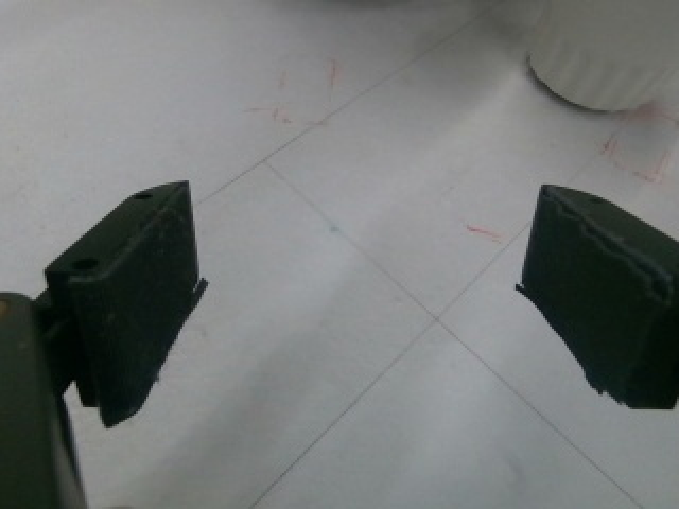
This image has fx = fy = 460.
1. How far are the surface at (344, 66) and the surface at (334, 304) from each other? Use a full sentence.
The real-world distance between the surface at (344, 66) and the surface at (334, 304) is approximately 0.120 m.
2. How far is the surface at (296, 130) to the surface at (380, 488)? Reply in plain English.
Straight-line distance, the surface at (296, 130) to the surface at (380, 488): 0.140 m.
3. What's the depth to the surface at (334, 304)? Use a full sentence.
Along the camera's viewing axis, the surface at (334, 304) is 0.159 m out.
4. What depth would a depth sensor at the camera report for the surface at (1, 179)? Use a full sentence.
Relative to the camera, the surface at (1, 179) sits at a depth of 0.173 m.
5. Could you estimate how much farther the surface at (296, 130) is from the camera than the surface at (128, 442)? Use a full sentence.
Along the optical axis, the surface at (296, 130) is offset behind the surface at (128, 442) by 0.063 m.
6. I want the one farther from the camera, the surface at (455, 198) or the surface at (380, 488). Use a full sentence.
Between the surface at (455, 198) and the surface at (380, 488), the one lying at greater depth is the surface at (455, 198).
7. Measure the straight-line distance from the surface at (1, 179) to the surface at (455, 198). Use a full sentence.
Measured point to point, the surface at (1, 179) and the surface at (455, 198) are 0.177 m apart.
